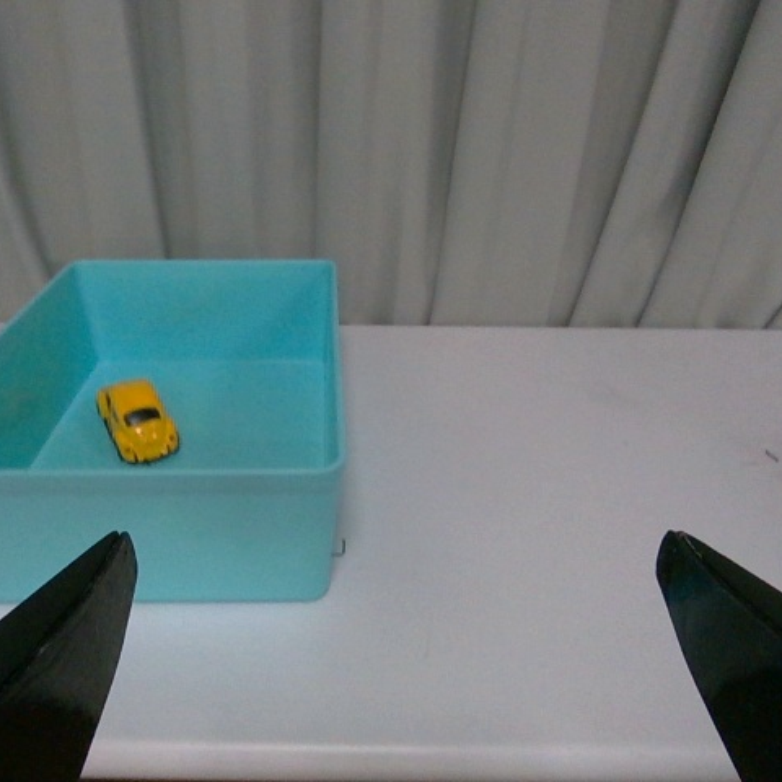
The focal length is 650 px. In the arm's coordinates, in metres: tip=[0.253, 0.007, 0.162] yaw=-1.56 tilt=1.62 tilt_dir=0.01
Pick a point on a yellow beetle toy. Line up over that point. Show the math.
Yellow beetle toy: at (136, 421)
Where the gripper would land: below the image
Gap right in the image ≈ -0.147 m
Gap up in the image ≈ 0.343 m
Image right, in the arm's axes = (cos(yaw), sin(yaw)) = (cos(-1.56), sin(-1.56)) = (0.011, -1.000)
Image up, in the arm's axes = (-sin(yaw), cos(yaw)) = (1.000, 0.011)
Move = gap right × image right + gap up × image up = -0.147 × (0.011, -1.000) + 0.343 × (1.000, 0.011) = (0.341, 0.151) m
Target = tip + move = (0.253, 0.007) + (0.341, 0.151) = (0.594, 0.158) m
Distance to move = √(0.341² + 0.151²) = 0.373 m
Already lined up (within 0.02 m)? 0.373 ≥ 0.02, so no
